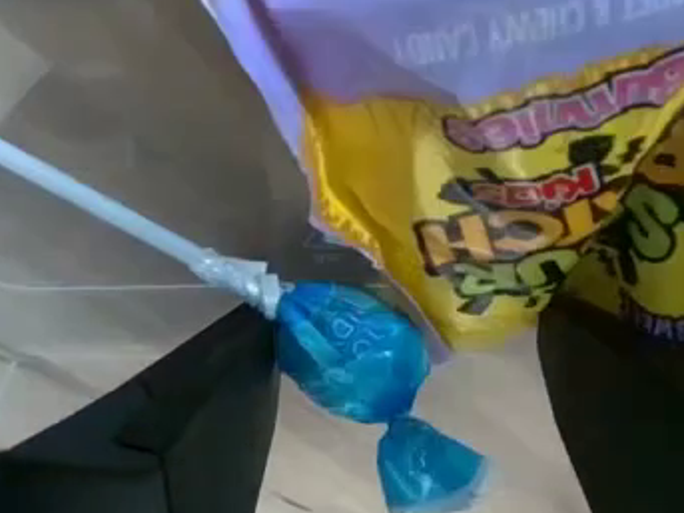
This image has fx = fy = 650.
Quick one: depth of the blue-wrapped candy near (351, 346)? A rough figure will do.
4 inches
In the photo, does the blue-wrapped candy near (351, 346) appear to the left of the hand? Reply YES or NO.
YES
